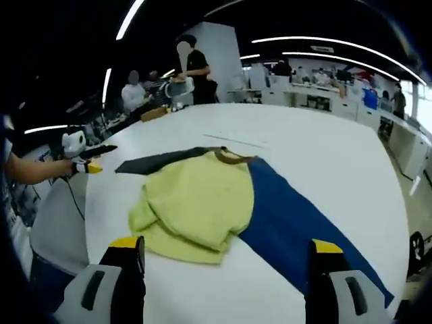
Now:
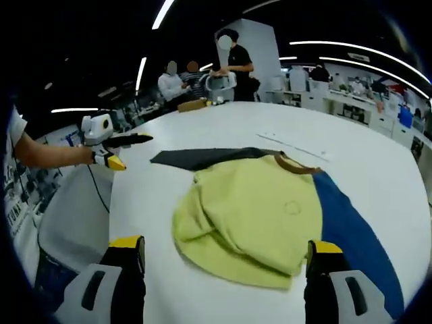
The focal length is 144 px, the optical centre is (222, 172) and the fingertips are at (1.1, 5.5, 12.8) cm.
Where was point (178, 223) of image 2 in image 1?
[134, 217]
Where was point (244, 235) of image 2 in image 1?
[181, 220]
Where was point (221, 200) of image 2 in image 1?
[164, 194]
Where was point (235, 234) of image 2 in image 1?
[173, 220]
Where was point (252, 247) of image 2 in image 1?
[186, 229]
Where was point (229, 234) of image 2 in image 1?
[167, 220]
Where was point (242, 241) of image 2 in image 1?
[178, 225]
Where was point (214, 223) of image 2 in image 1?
[156, 213]
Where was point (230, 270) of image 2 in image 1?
[170, 249]
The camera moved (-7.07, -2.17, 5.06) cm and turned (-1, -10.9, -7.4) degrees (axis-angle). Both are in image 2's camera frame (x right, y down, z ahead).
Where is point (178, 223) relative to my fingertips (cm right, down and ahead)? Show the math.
Same point in image 1: (134, 217)
Lens distortion: too large to triangulate
Depth by eye ≈ 23.2 cm
Right of the camera ≈ -7.7 cm
Down from the camera ≈ 9.0 cm
Offset = (right, down, depth) - fingertips = (-7.7, 9.0, 23.2) - (1.1, 5.5, 12.8) = (-8.8, 3.5, 10.4) cm
Would the fingertips close on that exact spot? no
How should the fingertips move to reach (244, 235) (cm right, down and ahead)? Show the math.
Same point in image 1: (181, 220)
Lens distortion: too large to triangulate
Depth by eye ≈ 19.9 cm
Right of the camera ≈ 3.3 cm
Down from the camera ≈ 9.5 cm
Offset = (right, down, depth) - fingertips = (3.3, 9.5, 19.9) - (1.1, 5.5, 12.8) = (2.2, 4.0, 7.1) cm
Would the fingertips close on that exact spot? no
